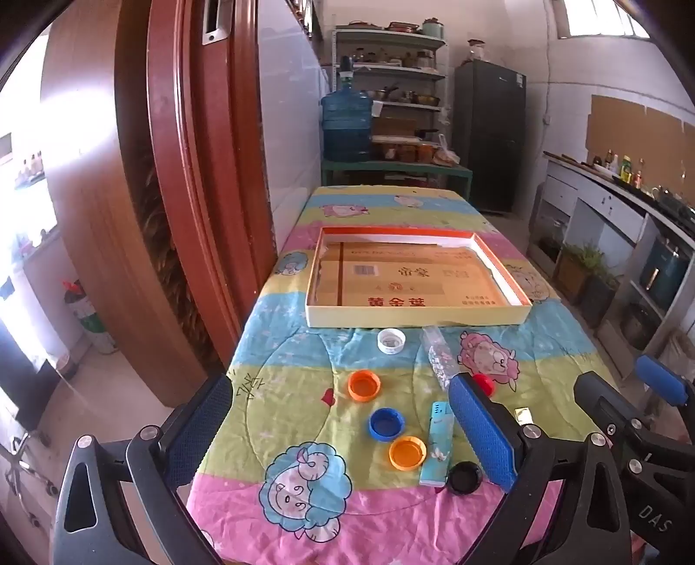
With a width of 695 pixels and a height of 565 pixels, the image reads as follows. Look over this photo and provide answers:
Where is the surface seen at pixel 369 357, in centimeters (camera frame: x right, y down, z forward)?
(2.8, 6.5, 28.4)

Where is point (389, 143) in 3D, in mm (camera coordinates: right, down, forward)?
(248, -809, 1225)

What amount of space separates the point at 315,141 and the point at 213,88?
827 mm

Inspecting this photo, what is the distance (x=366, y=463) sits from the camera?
0.630ft

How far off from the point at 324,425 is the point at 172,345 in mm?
485

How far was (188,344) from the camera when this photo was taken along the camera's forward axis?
1.687 feet

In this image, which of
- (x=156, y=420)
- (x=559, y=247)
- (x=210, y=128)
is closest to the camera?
(x=210, y=128)

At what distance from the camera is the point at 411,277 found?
392mm

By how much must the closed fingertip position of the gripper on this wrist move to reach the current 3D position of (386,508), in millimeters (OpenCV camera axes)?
(34, 128, 28)

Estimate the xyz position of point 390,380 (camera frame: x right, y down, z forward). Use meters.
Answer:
(0.048, 0.083, 0.259)

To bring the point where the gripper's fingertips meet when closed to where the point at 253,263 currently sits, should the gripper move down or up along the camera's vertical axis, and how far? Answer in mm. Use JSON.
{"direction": "up", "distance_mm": 87}

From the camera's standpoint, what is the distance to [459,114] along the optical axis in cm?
184.0

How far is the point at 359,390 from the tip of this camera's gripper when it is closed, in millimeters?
131

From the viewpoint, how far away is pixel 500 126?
66.65 inches

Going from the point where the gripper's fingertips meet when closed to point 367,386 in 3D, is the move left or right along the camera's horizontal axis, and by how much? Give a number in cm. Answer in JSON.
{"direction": "right", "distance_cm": 2.4}

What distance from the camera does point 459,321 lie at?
31.1 centimetres

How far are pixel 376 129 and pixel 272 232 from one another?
115.9 cm

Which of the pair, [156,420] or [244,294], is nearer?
[244,294]

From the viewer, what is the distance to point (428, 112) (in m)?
2.026

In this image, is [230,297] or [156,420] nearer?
[230,297]

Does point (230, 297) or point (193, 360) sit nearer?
point (230, 297)

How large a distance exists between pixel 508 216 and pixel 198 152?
268.6cm

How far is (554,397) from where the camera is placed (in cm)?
21.7

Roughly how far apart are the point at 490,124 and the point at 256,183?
2.354 metres

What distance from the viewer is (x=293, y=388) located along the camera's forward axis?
9.90 inches

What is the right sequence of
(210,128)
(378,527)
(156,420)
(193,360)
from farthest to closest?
(156,420) → (193,360) → (210,128) → (378,527)

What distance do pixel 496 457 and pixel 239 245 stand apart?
38.6 cm
